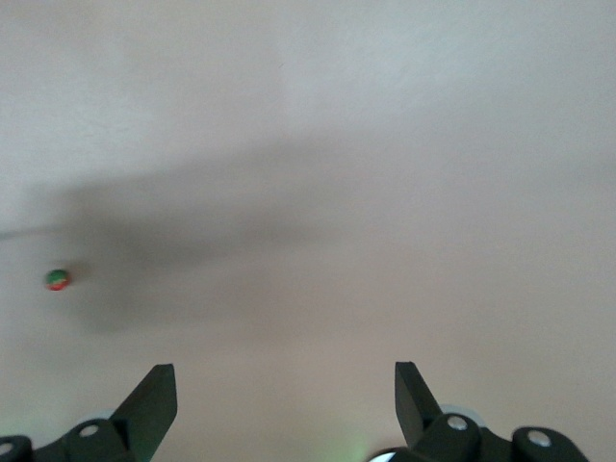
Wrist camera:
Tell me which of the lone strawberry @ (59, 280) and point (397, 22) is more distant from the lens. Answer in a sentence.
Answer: The lone strawberry @ (59, 280) is deeper.
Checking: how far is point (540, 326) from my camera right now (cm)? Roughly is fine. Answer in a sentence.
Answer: Its depth is about 57 centimetres.
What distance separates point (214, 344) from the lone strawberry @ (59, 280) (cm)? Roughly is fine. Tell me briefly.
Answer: roughly 27 centimetres
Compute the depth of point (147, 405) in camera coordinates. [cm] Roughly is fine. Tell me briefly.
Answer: Somewhere near 12 centimetres.
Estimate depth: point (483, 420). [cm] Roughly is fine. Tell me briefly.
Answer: Depth: 64 centimetres.
